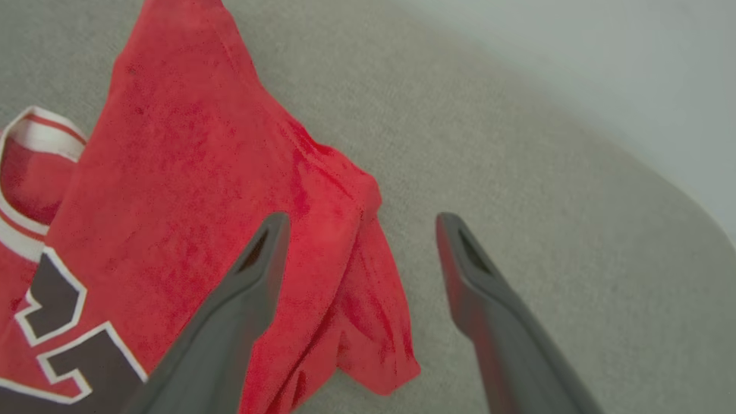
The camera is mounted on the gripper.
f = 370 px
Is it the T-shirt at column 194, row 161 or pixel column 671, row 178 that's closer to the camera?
The T-shirt at column 194, row 161
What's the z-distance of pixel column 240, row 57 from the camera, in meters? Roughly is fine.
Approximately 0.21 meters
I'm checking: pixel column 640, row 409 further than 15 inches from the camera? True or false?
False
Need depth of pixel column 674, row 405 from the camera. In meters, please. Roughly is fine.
Approximately 0.26 meters
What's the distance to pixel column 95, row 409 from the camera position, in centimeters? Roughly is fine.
Approximately 13 centimeters
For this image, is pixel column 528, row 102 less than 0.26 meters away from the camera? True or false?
False
